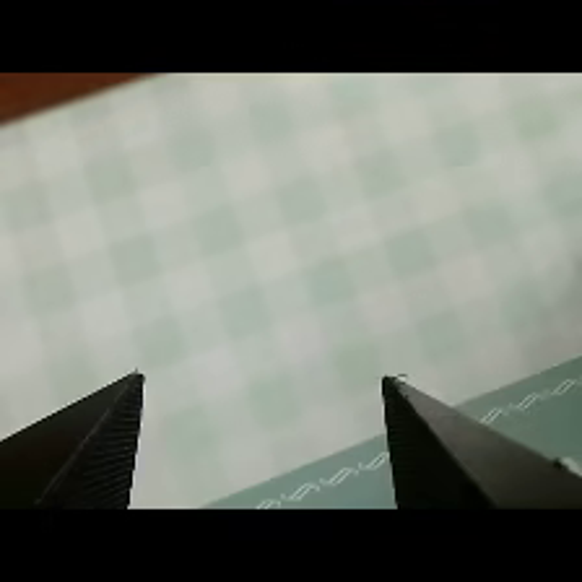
The distance from the camera to the point at (487, 315) is 534 millimeters.
The Euclidean distance from the point at (487, 315) to the point at (162, 302) measures 277 millimeters.
Depth comparison of the point at (113, 430) and the point at (297, 123): the farther is the point at (297, 123).
Taking depth into account, the point at (437, 211) and the point at (214, 136) are 207 millimeters apart.
The z-distance from the camera to the point at (162, 302) is 527 millimeters.
